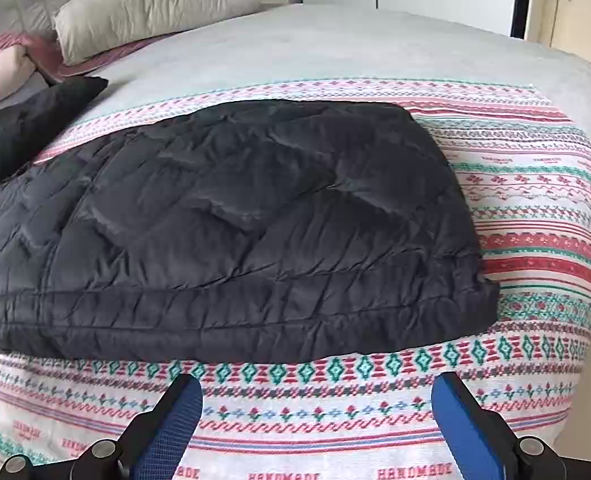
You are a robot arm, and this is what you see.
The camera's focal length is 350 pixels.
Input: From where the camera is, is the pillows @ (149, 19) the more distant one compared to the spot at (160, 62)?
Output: yes
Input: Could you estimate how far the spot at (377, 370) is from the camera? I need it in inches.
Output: Depth: 7.6 in.
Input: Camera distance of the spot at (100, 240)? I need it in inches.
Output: Roughly 8.6 in.
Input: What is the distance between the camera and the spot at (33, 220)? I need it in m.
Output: 0.247 m or so.
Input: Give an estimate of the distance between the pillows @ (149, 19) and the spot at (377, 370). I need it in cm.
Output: 154.2 cm
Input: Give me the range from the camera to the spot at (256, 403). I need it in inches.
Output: It's 7.5 in away.
